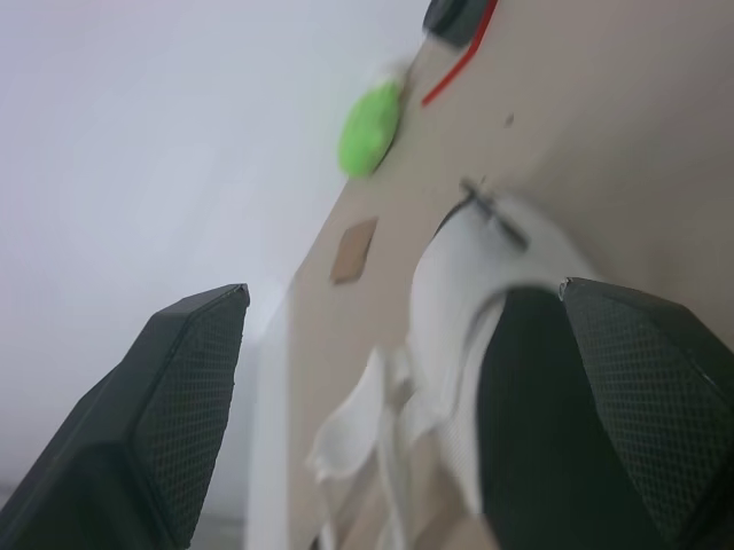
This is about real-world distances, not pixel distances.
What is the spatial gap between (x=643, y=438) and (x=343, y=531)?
255 mm

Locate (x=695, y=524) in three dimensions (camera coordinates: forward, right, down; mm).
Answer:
(64, 46, 36)

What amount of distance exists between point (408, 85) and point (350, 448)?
388 millimetres

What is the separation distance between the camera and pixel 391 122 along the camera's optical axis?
47.2 cm

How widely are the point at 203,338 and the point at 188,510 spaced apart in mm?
26

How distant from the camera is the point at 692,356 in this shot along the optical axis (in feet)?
0.211

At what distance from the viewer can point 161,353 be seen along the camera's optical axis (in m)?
0.066

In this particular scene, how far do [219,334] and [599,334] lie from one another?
71 mm

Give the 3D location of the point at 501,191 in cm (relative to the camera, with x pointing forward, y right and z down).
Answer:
(26.3, 7.6, -4.7)

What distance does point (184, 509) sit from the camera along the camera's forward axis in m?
0.066

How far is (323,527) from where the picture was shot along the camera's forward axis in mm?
304

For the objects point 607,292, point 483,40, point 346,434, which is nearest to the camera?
point 607,292

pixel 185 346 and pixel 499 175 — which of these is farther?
pixel 499 175

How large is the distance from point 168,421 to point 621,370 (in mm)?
75

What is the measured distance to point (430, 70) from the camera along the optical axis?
445 millimetres

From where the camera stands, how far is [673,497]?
2.65 inches

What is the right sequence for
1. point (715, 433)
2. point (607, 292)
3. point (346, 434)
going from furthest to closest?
point (346, 434) > point (607, 292) > point (715, 433)

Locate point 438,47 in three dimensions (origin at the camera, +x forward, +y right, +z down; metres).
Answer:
(0.450, 0.068, -0.225)

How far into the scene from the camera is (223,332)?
8.3cm

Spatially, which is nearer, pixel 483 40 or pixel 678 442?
pixel 678 442

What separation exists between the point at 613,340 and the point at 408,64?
49.5cm

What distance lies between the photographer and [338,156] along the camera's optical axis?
0.505 metres

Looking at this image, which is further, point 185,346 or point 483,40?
point 483,40
